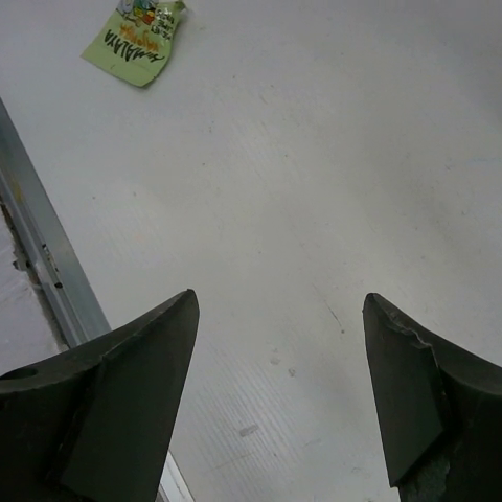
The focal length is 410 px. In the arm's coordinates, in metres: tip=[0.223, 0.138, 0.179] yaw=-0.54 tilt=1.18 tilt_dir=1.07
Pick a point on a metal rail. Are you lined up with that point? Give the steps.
Metal rail: at (24, 230)
Where the gripper would land, going straight down: (309, 342)
Gap right in the picture ≈ -0.257 m
Gap up in the picture ≈ 0.098 m
Picture right, in the arm's axes = (cos(yaw), sin(yaw)) = (cos(-0.54), sin(-0.54)) = (0.858, -0.514)
Picture up, in the arm's axes = (-sin(yaw), cos(yaw)) = (0.514, 0.858)
Move = gap right · picture right + gap up · picture up = -0.257 · (0.858, -0.514) + 0.098 · (0.514, 0.858) = (-0.170, 0.216) m
Target = tip + move = (0.223, 0.138) + (-0.170, 0.216) = (0.053, 0.354) m
Distance to move = √((-0.170)² + 0.216²) = 0.275 m
Lined up (within 0.02 m)? 0.275 ≥ 0.02, so no
